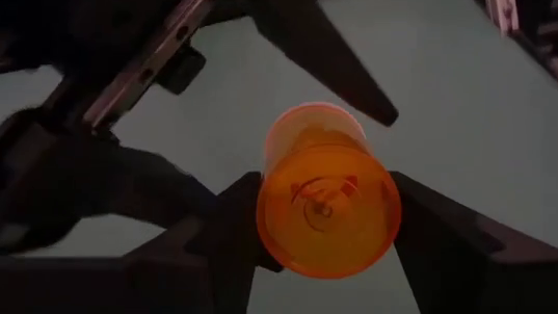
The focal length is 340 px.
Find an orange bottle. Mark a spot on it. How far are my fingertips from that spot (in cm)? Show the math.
Where the fingertips would meet: at (325, 188), depth: about 11.0 cm
Orange bottle: at (328, 206), depth: about 8.7 cm
Ahead = object depth - fingertip depth = 8.7 - 11.0 = -2.3 cm
Right of the fingertips: about -0.1 cm
Down from the fingertips: about 0.1 cm
Straight-line distance = sqrt(ahead^2 + right^2 + down^2) = sqrt((-2.3)^2 + (-0.1)^2 + 0.1^2) = 2.3 cm
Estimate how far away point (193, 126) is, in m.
0.312
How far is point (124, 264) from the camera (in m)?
0.035
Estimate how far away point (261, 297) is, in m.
0.219
